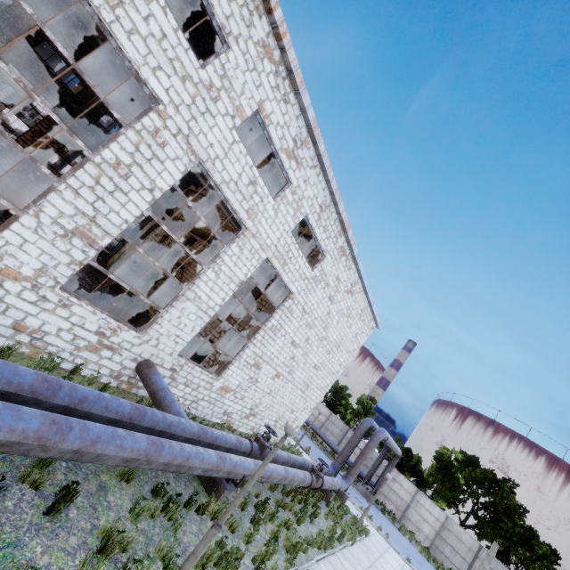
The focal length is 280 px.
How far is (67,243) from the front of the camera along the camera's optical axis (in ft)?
23.0

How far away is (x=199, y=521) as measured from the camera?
22.7 ft

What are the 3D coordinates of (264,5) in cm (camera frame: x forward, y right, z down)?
(784, -58, -768)

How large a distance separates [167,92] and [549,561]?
48.3 meters

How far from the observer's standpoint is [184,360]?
1101 cm

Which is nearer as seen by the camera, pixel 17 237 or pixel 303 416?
pixel 17 237

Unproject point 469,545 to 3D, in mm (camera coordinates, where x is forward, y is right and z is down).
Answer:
(25516, 16545, 23323)

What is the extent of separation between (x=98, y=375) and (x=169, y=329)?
2.43 m

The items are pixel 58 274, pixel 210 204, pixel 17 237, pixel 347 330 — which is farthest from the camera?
pixel 210 204

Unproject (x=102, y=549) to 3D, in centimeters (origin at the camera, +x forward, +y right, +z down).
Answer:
(452, -289, 418)

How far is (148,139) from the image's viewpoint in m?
7.29

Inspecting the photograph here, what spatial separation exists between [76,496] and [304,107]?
11.7 m

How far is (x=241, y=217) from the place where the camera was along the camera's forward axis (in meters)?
10.1

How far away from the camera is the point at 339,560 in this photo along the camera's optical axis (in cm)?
1081

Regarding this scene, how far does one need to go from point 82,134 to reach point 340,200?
1973 centimetres

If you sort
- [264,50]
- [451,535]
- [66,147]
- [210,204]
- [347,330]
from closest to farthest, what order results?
[264,50] < [347,330] < [210,204] < [451,535] < [66,147]

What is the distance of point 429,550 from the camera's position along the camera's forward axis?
26.4 meters

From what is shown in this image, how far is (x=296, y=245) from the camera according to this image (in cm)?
1252

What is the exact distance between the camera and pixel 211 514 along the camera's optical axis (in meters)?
7.33

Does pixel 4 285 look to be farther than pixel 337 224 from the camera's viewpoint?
No

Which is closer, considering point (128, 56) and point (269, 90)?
point (128, 56)

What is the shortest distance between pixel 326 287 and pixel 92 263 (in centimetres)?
1075

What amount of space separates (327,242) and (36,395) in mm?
11749
